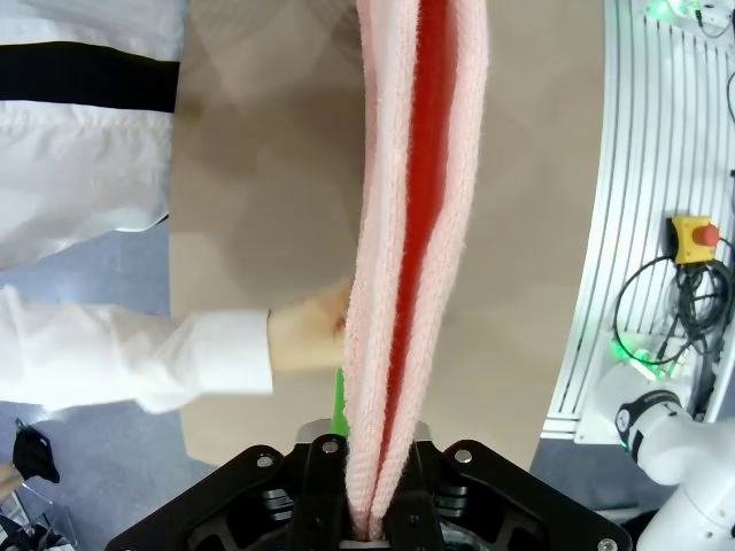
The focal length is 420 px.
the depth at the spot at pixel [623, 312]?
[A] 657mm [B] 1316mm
A

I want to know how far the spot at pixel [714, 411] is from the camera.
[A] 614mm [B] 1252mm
A

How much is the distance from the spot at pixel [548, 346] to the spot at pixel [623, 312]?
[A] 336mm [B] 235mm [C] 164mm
B

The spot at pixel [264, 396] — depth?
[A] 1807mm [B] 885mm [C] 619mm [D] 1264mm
C

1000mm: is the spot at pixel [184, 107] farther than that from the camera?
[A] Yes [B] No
B

